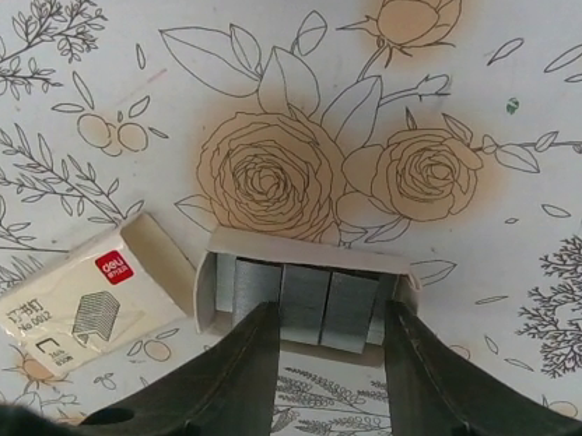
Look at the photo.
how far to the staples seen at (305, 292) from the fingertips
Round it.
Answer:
Roughly 1 cm.
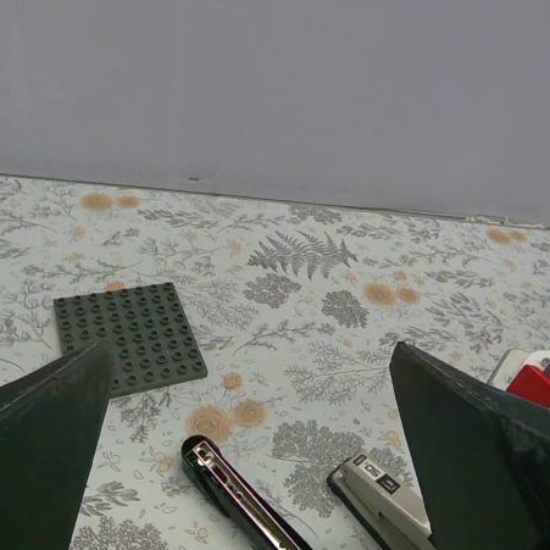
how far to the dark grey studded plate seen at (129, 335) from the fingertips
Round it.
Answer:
Roughly 35 cm.
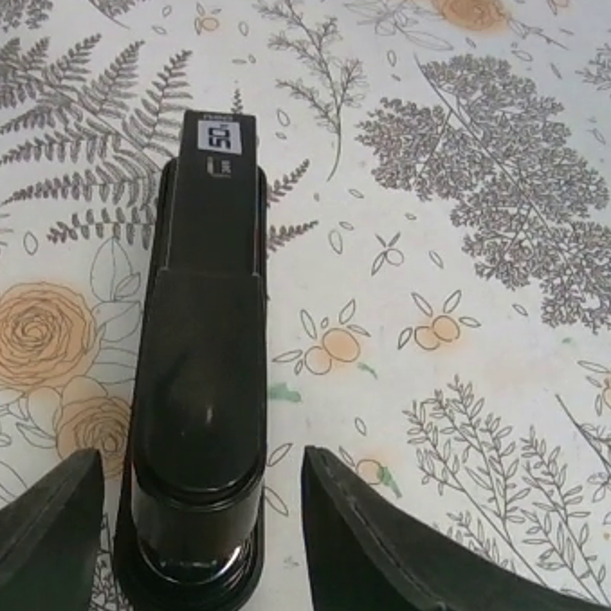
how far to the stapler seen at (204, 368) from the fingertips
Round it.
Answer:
Roughly 2 cm.
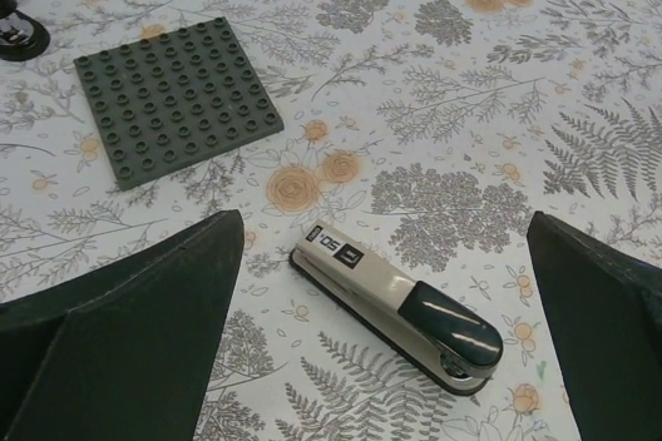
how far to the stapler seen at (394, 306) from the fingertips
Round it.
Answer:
Roughly 16 cm.
